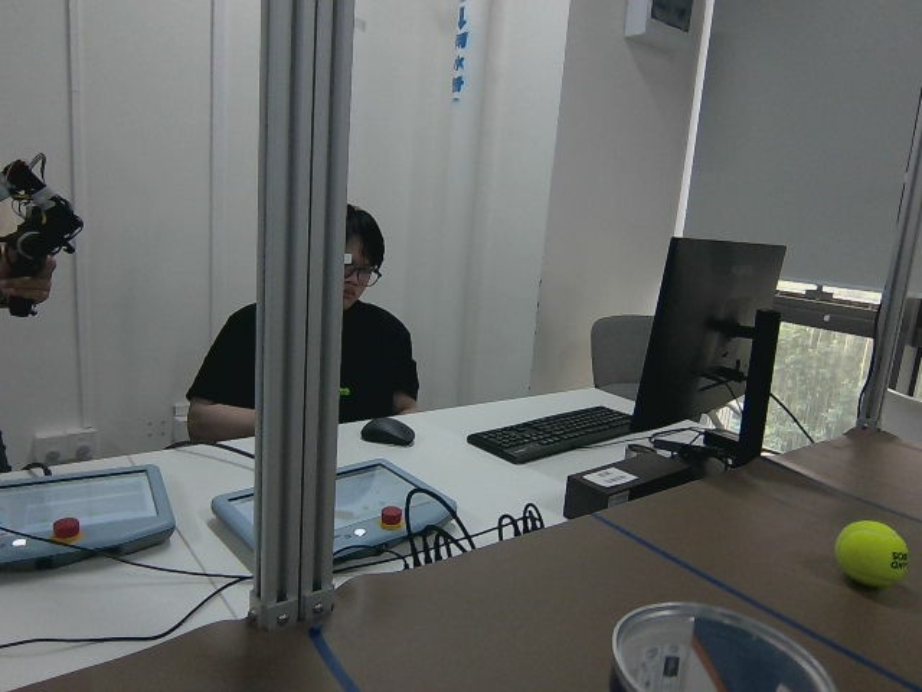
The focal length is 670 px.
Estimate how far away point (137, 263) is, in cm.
223.6
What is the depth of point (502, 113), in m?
2.50
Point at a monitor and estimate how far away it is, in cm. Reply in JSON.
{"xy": [712, 345], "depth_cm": 117.1}
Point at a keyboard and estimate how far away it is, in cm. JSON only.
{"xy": [529, 440], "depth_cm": 134.1}
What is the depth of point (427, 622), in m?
0.59
